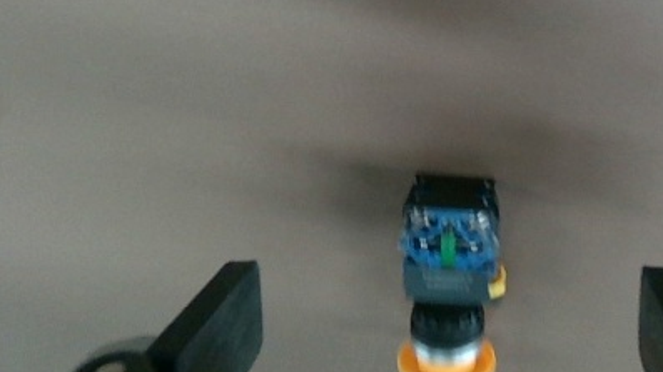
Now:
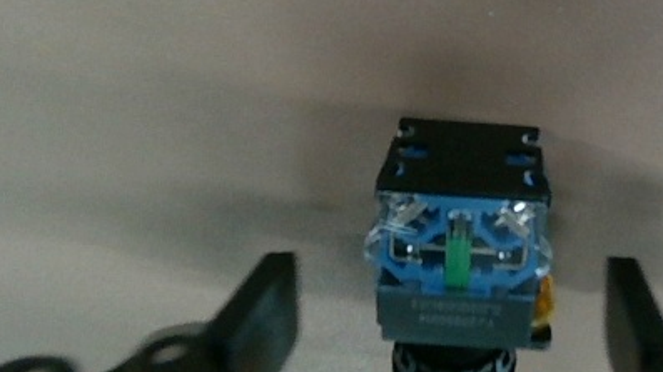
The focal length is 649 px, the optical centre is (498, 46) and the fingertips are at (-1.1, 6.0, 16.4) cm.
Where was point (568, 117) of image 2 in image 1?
[511, 172]
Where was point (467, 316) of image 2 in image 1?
[453, 284]
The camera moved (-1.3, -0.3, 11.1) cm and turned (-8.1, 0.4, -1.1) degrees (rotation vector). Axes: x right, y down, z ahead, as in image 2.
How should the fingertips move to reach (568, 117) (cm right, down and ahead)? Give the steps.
Same point in image 1: (511, 172)
Lens distortion: small
With the camera's turn undone = (511, 172) rotated by (8.1, -0.4, 1.1) degrees = (505, 79)
Disparity in x = 505 - 568 = -63 px
Pixels from centre = 505 - 498 = 7 px
Depth = (focal length · move right - pixels from centre · move ahead) / disparity = (649 · (-1.3) - 7 · 11.1) / (-63) = (-843.7 - 77.7) / (-63) = -921.4 / (-63) = 14.6 cm
Right of the camera = (x - centre x) · depth / focal length = (568 - 498) · 14.6 / 649 = 1.6 cm
Down from the camera = (y - centre y) · depth / focal length = (117 - 46) · 14.6 / 649 = 1.6 cm
Offset = (right, down, depth) - fingertips = (1.6, 1.6, 14.6) - (-1.1, 6.0, 16.4) = (2.7, -4.4, -1.8) cm
Would closing now pinch that exact spot? no
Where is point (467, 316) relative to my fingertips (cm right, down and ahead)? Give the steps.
Same point in image 1: (453, 284)
Lens distortion: small
With the camera's turn undone = (453, 284) rotated by (8.1, -0.4, 1.1) degrees = (447, 184)
Disparity in y = 184 - 316 = -132 px
Pixels from centre = 184 - 46 = 138 px
Depth = (focal length · move down - pixels from centre · move ahead) / disparity = (649 · (-0.3) - 138 · 11.1) / (-132) = (-194.7 - 1531.8) / (-132) = -1726.5 / (-132) = 13.1 cm
Right of the camera = (x - centre x) · depth / focal length = (467 - 498) · 13.1 / 649 = -0.6 cm
Down from the camera = (y - centre y) · depth / focal length = (316 - 46) · 13.1 / 649 = 5.4 cm
Offset = (right, down, depth) - fingertips = (-0.6, 5.4, 13.1) - (-1.1, 6.0, 16.4) = (0.5, -0.6, -3.3) cm
Would closing now pinch that exact spot? maybe
